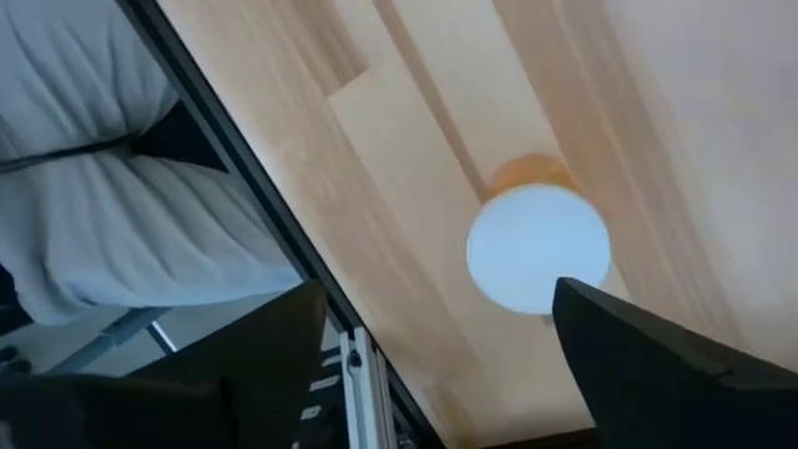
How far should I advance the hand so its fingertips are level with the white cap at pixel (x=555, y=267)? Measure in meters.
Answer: Approximately 0.022 m.
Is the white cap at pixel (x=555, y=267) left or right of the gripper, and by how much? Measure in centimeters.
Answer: 3.8 cm to the right.
